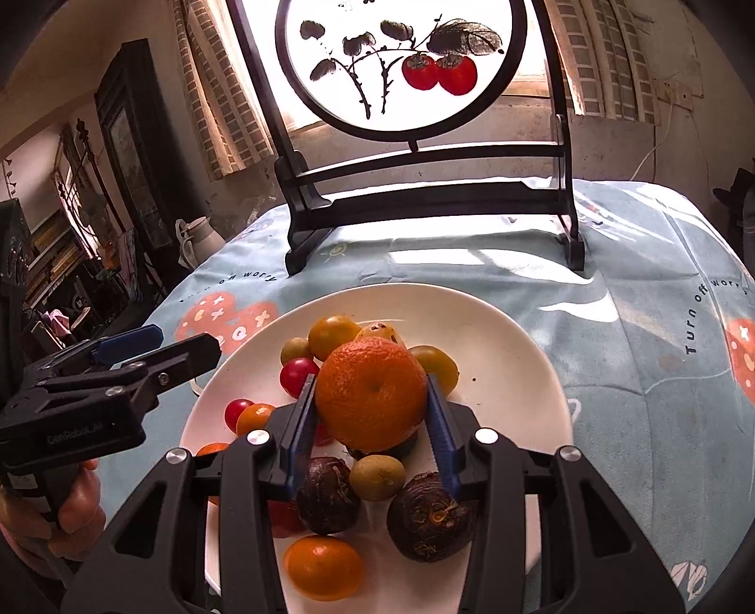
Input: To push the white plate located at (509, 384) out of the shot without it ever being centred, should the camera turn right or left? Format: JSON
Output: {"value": "left"}
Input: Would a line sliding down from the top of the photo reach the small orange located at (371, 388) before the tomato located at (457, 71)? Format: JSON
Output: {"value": "no"}
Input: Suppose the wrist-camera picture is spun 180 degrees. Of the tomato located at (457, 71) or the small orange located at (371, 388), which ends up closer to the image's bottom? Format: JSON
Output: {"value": "the tomato"}
